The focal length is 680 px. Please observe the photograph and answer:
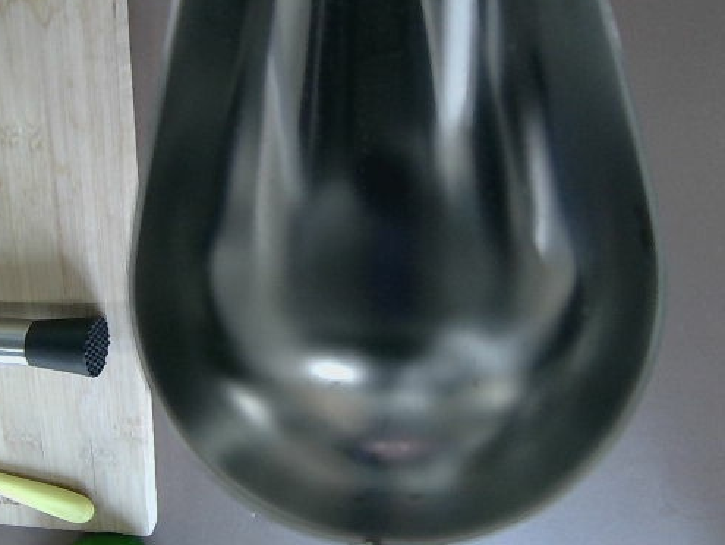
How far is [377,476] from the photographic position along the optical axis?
0.526 feet

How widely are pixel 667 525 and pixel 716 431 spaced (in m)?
0.075

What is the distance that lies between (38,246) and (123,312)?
0.182ft

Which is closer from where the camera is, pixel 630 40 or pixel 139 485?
pixel 630 40

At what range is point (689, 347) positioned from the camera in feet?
1.277

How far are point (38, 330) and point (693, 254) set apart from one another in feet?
1.131

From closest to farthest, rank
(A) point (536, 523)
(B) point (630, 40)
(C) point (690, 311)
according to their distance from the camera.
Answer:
(B) point (630, 40)
(C) point (690, 311)
(A) point (536, 523)

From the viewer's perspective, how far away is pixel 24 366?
0.377 m

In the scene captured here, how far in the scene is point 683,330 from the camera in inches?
15.13

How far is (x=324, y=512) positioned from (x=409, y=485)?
0.021m

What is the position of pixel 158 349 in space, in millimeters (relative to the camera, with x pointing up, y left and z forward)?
(-22, 59, 196)

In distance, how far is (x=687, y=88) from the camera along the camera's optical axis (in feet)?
1.084

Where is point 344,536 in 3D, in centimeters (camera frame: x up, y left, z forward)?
(-5.4, 0.4, 13.8)

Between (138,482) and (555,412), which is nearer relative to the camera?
(555,412)

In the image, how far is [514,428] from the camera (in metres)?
0.175

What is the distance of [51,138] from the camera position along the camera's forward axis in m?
0.324

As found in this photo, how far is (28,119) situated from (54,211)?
0.156 ft

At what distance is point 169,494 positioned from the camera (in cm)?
43.5

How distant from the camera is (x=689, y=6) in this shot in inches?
12.42

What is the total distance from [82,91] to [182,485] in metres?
0.253

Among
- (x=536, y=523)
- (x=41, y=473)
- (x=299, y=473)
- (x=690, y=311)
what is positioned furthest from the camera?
(x=536, y=523)

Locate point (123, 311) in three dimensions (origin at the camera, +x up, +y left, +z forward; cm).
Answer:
(-2.1, 12.9, 36.2)
